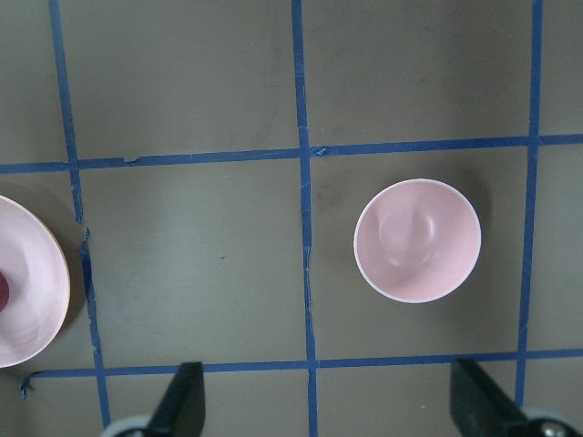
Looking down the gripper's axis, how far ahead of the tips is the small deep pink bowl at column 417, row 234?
29.1 centimetres.
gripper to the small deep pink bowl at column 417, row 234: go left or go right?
Right.
